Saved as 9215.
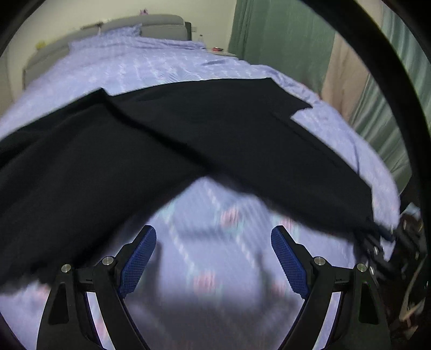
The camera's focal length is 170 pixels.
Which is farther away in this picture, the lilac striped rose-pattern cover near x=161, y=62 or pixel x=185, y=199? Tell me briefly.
Looks like the lilac striped rose-pattern cover near x=161, y=62.
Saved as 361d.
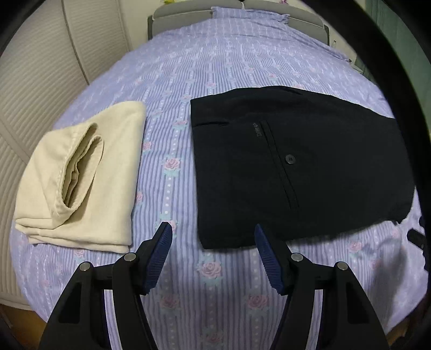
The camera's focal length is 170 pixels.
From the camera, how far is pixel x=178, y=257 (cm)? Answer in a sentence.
Its depth is about 17.1 centimeters.
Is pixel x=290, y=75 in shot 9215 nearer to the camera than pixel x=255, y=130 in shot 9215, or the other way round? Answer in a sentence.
Pixel x=255, y=130 in shot 9215 is in front.
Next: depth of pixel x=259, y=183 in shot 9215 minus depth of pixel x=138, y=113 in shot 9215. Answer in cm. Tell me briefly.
Around -2.9 centimeters, I think.
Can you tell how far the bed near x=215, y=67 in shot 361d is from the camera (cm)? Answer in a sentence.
The camera is 40.0 centimeters from the bed near x=215, y=67 in shot 361d.
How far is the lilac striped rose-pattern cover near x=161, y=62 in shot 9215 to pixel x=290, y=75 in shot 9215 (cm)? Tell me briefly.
~123.1 centimeters
